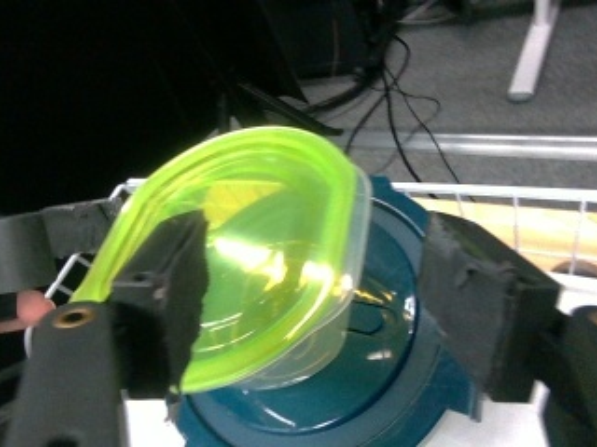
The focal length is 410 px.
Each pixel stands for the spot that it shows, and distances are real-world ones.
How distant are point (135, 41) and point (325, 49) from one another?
76.9 centimetres

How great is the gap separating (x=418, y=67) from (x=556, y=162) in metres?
0.78

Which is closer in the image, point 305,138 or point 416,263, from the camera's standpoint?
point 305,138

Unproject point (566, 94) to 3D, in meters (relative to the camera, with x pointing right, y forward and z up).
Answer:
(0.900, 1.417, 0.438)

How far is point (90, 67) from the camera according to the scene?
1.19m

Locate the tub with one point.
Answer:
(252,252)

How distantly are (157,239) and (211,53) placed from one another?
153.7 centimetres

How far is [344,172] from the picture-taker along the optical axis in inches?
5.36

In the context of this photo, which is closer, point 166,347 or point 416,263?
point 166,347

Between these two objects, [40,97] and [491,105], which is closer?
[40,97]

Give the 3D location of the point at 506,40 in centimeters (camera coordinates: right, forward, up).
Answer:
(84.0, 168.9, 74.6)

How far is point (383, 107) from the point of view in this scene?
1.69m

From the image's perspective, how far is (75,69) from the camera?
1.15m

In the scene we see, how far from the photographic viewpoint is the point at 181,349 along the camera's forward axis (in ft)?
0.25

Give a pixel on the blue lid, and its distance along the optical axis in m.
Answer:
(374, 371), 0.155 m

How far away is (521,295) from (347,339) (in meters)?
0.10

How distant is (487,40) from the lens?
1.73 m

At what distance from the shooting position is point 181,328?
77 mm

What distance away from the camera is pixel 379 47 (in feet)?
5.83
